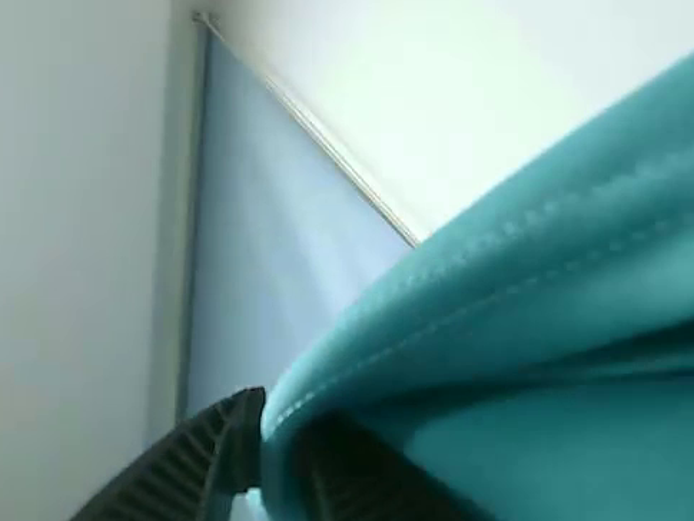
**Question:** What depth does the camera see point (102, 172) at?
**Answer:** Point (102, 172) sits about 1.38 m away.

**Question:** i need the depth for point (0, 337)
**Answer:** About 1.40 m.

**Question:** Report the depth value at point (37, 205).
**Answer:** I'd estimate 1.32 m.

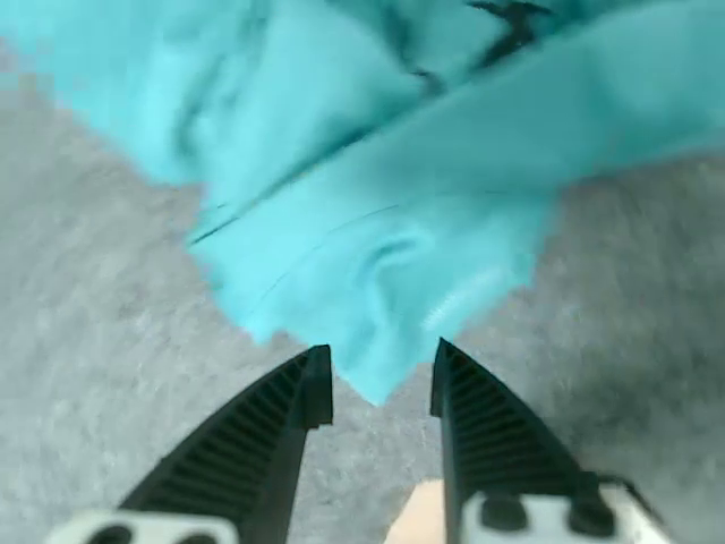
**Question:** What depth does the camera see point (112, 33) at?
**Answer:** Point (112, 33) sits about 0.21 m away.

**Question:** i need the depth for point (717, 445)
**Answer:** About 0.23 m.

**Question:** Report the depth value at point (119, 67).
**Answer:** I'd estimate 0.21 m.

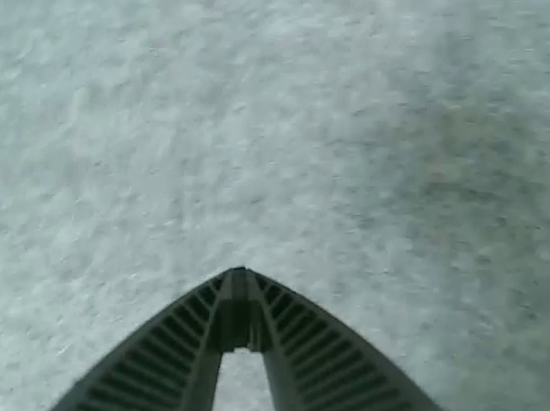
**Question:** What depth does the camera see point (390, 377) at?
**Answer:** Point (390, 377) sits about 0.09 m away.

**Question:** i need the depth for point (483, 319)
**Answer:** About 0.26 m.

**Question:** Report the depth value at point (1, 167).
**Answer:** I'd estimate 0.31 m.

